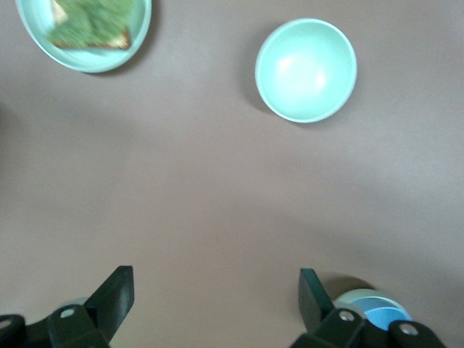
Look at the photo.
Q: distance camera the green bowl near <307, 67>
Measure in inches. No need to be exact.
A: 17 inches.
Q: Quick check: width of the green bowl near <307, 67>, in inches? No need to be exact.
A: 5 inches.
